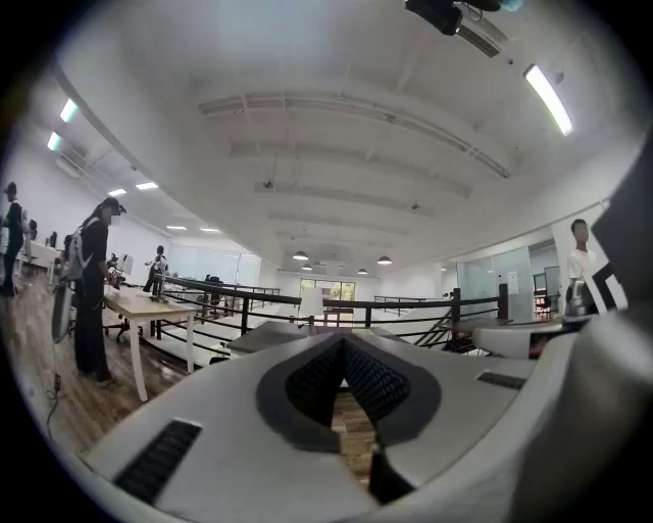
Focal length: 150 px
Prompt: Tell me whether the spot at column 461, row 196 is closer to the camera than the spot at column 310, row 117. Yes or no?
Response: no

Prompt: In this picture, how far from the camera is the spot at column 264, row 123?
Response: roughly 2.00 m

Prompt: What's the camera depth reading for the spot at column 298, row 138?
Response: roughly 2.37 m

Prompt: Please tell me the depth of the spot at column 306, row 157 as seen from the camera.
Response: roughly 2.71 m

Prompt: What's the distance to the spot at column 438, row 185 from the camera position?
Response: roughly 2.98 m

